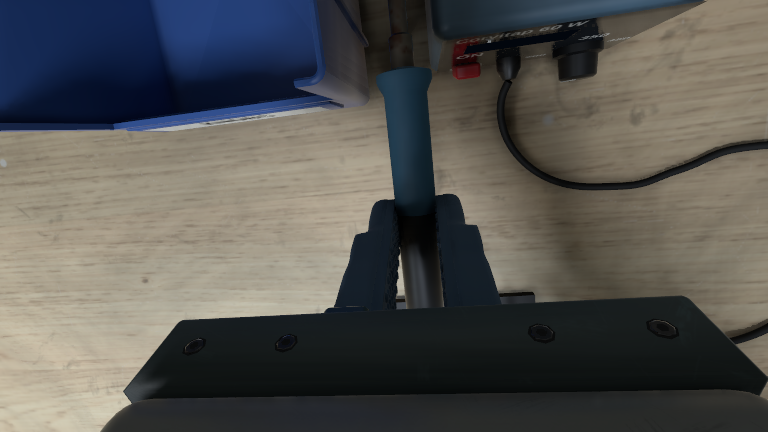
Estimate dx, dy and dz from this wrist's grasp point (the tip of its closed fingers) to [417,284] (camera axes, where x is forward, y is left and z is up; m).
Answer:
(-0.008, 0.001, -0.030)

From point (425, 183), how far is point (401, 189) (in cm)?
1.0

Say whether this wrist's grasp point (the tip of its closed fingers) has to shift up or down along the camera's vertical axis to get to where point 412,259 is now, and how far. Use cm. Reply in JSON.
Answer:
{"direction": "down", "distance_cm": 1.9}

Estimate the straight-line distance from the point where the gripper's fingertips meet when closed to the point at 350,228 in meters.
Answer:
0.11

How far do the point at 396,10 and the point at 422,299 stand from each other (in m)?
0.12

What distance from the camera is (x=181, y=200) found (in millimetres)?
276

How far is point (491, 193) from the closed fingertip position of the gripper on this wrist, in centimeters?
10.5

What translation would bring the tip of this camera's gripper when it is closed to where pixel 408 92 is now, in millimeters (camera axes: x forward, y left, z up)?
(-25, 6, 48)

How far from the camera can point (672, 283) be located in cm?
24.7

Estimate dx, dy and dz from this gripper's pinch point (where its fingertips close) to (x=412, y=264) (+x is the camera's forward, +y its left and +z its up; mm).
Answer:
(-9, 3, -21)

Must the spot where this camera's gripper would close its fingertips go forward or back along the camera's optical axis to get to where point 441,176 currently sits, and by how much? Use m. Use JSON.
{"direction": "forward", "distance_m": 0.086}

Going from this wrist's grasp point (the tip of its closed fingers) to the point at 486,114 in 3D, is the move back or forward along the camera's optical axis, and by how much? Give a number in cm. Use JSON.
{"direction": "forward", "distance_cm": 7.3}

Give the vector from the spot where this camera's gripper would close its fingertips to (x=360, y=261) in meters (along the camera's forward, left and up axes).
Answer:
(-0.045, 0.023, -0.015)

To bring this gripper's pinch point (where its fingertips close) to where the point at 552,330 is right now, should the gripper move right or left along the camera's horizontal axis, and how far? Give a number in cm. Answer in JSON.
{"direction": "right", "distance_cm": 1.6}

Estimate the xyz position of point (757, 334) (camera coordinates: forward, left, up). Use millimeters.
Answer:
(242, -256, -81)

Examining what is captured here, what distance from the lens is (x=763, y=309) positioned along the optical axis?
24.4cm

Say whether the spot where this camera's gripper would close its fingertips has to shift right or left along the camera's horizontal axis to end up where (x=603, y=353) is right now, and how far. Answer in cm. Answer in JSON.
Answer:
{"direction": "right", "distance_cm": 2.2}

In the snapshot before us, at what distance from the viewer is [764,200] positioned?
0.750 feet

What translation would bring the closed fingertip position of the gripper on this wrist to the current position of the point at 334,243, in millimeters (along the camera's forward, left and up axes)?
(106, 53, -21)
